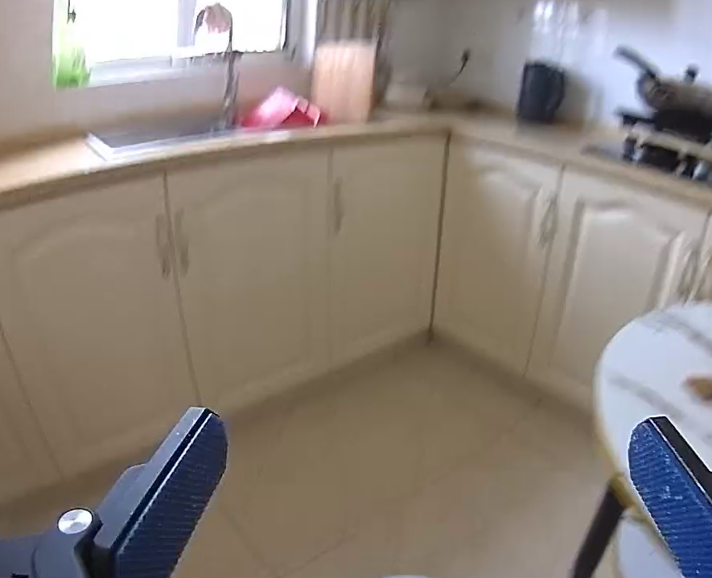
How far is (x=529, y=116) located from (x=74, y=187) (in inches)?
58.47

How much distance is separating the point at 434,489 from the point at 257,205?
824 mm

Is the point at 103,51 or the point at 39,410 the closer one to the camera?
the point at 39,410

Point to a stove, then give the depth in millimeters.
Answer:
[689, 152], 1014 millimeters

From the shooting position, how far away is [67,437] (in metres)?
1.053

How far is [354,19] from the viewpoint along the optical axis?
1.797 m

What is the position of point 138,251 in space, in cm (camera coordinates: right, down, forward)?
(-47.4, -7.9, 103.8)

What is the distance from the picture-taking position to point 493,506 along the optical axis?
3.785 feet

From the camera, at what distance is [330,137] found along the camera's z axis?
1243 millimetres

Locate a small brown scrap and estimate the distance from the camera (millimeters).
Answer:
(705, 387), 427 millimeters

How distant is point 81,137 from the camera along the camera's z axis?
1.278 m

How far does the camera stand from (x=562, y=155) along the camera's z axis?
1198 millimetres

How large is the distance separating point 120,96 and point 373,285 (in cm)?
100.0

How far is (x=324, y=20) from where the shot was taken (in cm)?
172.9

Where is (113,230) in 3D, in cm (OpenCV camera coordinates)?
(-51.3, -11.9, 98.4)

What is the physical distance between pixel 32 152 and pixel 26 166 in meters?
0.201

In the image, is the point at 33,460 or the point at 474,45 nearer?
the point at 33,460

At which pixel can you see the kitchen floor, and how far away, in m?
(343, 485), 1.232 m

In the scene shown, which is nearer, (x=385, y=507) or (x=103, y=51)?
(x=385, y=507)

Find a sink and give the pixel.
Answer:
(158, 133)

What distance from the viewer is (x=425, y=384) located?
163.4 centimetres
